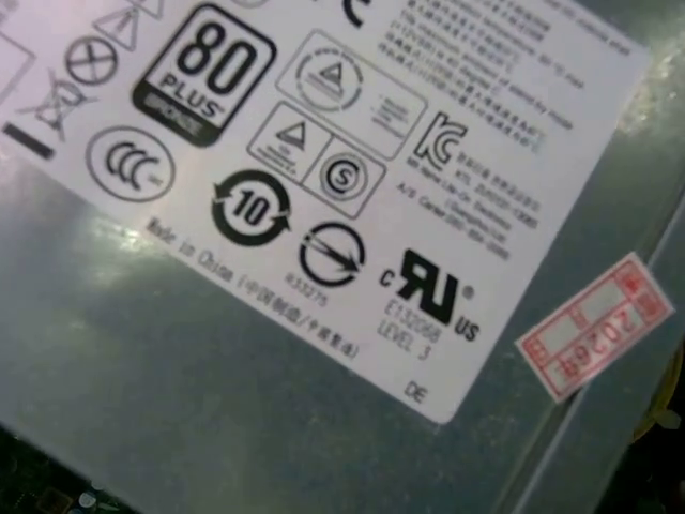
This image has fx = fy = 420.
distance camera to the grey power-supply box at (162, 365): 36 millimeters
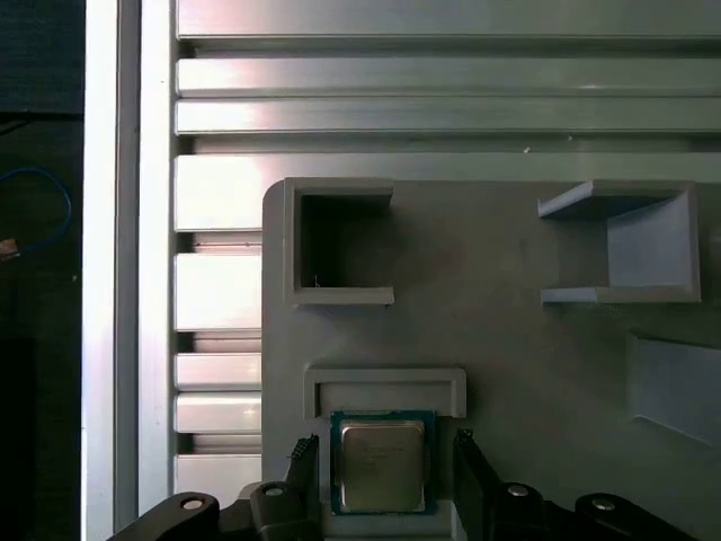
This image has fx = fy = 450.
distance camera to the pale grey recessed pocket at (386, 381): 160 millimeters
